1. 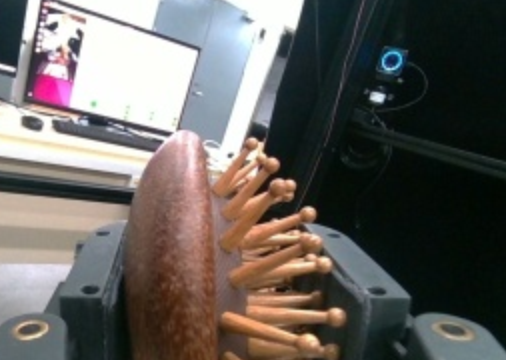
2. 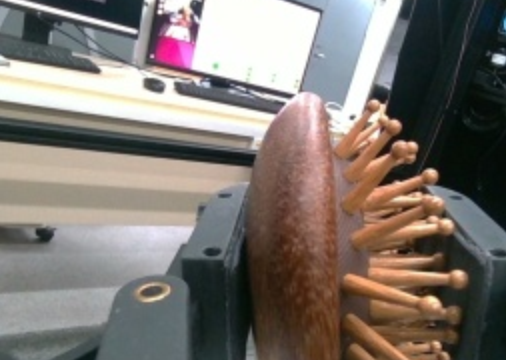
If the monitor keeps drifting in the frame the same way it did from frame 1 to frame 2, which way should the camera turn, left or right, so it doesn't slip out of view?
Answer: right
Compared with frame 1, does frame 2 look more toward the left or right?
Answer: left
